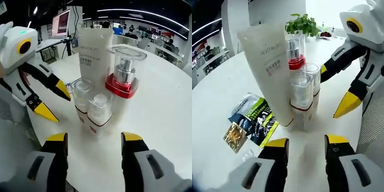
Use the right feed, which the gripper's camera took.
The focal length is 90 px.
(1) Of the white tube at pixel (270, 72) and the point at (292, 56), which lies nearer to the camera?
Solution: white tube at pixel (270, 72)
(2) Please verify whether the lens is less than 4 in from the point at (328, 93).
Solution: no
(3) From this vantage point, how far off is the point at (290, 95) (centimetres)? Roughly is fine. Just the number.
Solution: 13
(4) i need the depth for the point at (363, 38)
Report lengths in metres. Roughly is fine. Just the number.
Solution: 0.08
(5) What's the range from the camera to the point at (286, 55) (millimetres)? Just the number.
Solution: 104
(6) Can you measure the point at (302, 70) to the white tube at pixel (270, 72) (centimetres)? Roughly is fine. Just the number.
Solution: 5
